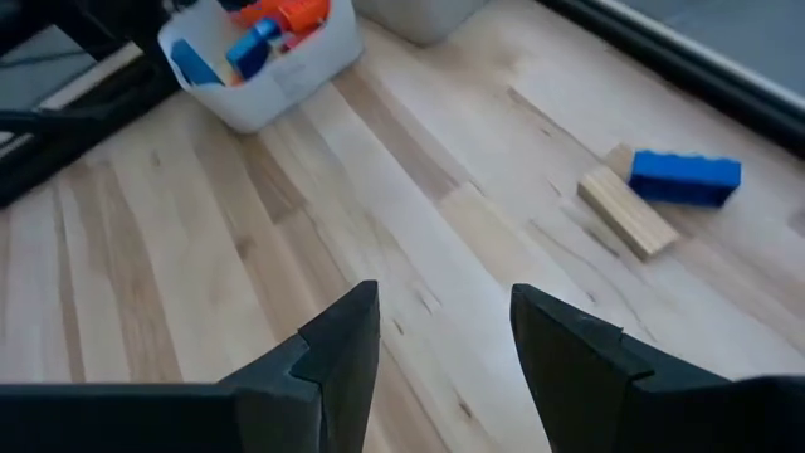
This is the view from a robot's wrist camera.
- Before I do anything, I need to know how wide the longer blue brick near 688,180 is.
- 34 mm
